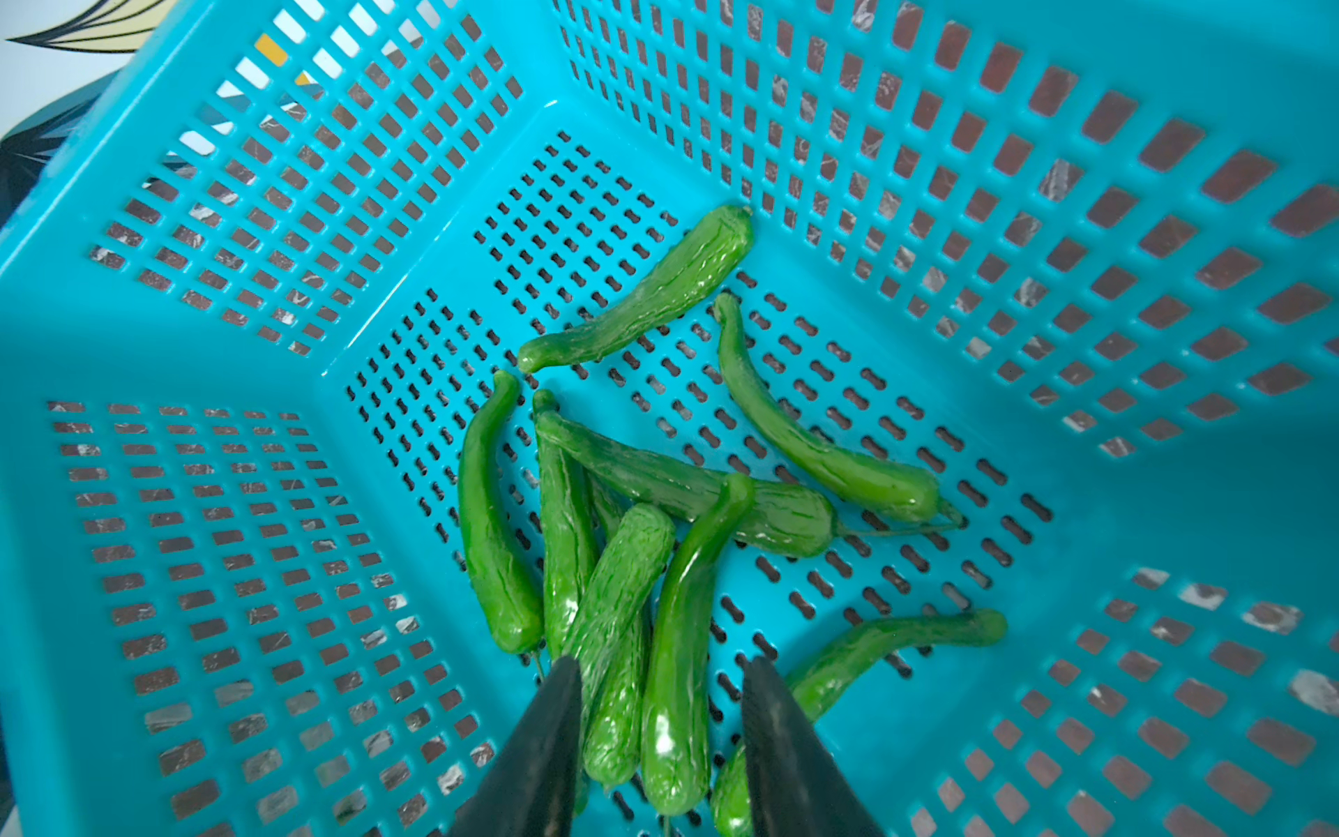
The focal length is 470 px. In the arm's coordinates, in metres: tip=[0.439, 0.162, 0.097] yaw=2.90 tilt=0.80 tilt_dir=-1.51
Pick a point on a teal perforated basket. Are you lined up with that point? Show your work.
Teal perforated basket: at (181, 349)
Where the gripper would land if it went straight down: (714, 637)
Error right in the image ≈ -0.219 m
Error up in the image ≈ 0.099 m
Image right, in the arm's axes = (cos(yaw), sin(yaw)) = (cos(2.90), sin(2.90)) = (-0.971, 0.239)
Image up, in the arm's axes = (-sin(yaw), cos(yaw)) = (-0.239, -0.971)
Move = error right · image right + error up · image up = -0.219 · (-0.971, 0.239) + 0.099 · (-0.239, -0.971) = (0.189, -0.148) m
Goal = tip + move = (0.439, 0.162) + (0.189, -0.148) = (0.628, 0.014) m
Length of the move = √(0.189² + (-0.148)²) = 0.240 m
Lined up (within 0.02 m)? 0.240 ≥ 0.02, so no
